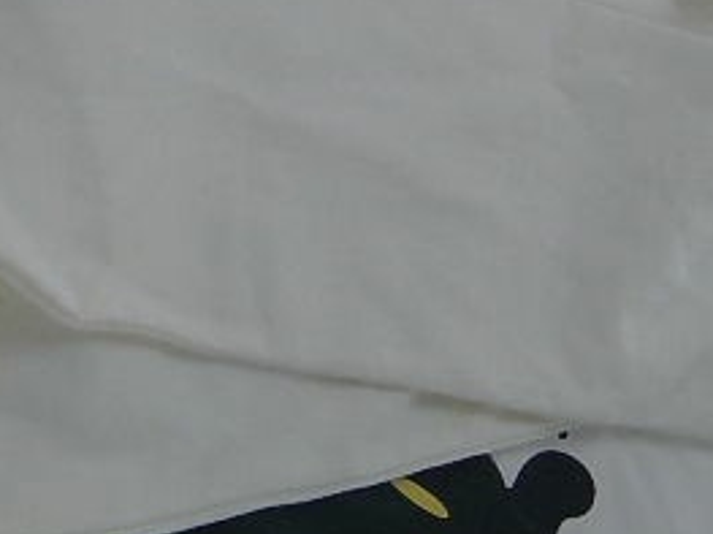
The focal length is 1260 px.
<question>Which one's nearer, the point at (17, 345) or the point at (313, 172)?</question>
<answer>The point at (17, 345).</answer>
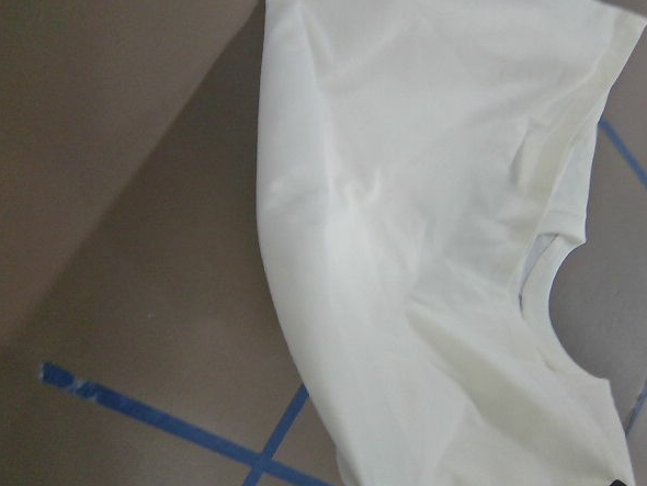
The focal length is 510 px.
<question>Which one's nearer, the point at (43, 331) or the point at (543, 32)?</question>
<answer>The point at (43, 331).</answer>
